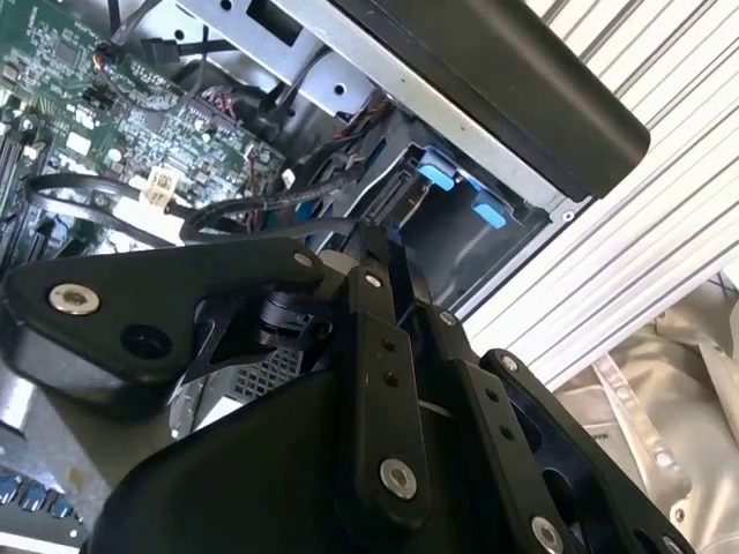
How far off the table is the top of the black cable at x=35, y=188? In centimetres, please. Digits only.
15.2

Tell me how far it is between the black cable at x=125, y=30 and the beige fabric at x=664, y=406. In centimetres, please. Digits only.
76.0

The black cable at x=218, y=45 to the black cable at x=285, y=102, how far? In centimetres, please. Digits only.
7.9

